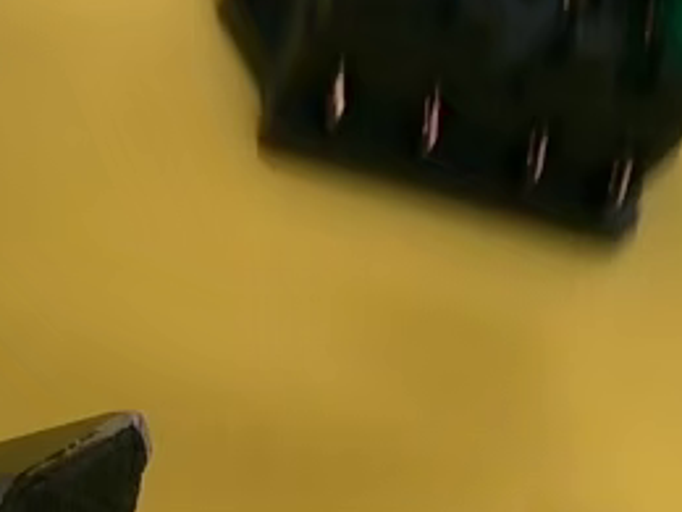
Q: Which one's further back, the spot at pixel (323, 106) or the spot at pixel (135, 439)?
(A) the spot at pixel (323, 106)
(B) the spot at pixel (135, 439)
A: (A) the spot at pixel (323, 106)
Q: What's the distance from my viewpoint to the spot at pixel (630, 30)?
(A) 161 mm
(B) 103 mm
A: (A) 161 mm
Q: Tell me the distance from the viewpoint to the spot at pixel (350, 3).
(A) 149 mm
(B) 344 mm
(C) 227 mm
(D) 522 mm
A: (A) 149 mm
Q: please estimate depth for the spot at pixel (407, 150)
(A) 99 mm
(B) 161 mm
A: (B) 161 mm
